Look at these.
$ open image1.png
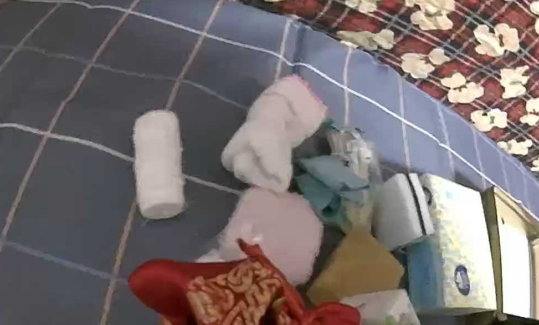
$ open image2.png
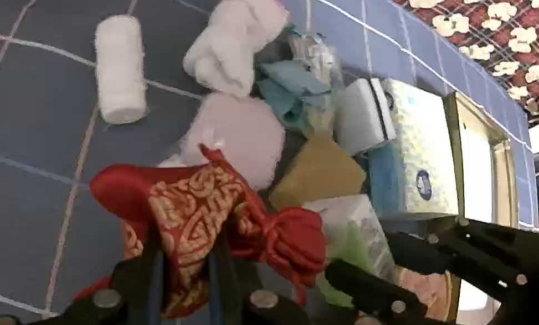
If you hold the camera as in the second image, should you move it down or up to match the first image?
up
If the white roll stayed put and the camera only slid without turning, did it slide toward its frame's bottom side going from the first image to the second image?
yes
